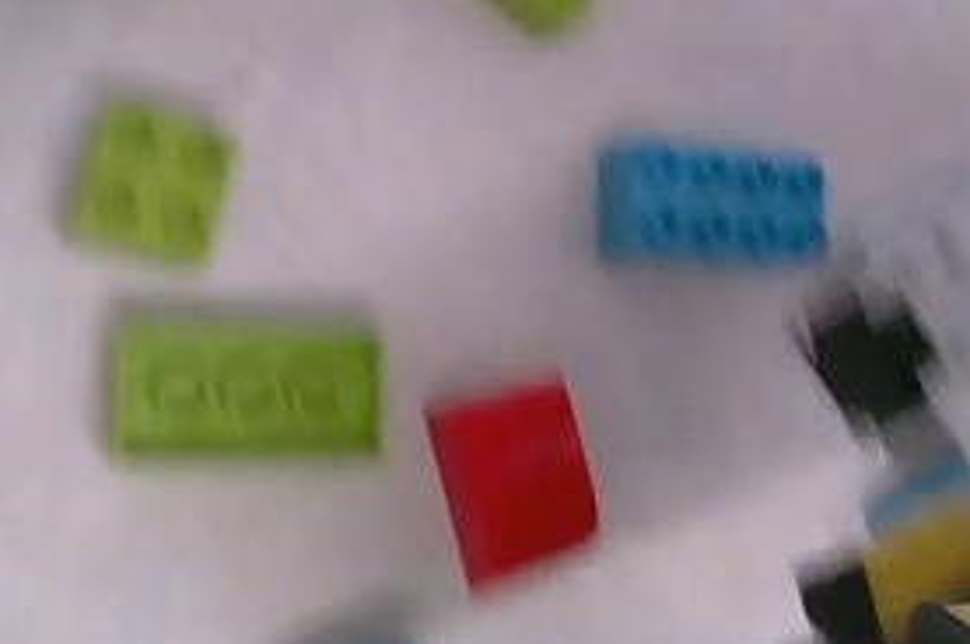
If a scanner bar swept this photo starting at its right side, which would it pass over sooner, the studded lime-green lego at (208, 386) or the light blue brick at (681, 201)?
the light blue brick

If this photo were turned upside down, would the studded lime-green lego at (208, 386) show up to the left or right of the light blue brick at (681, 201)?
right

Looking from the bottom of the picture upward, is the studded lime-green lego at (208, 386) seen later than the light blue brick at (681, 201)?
no

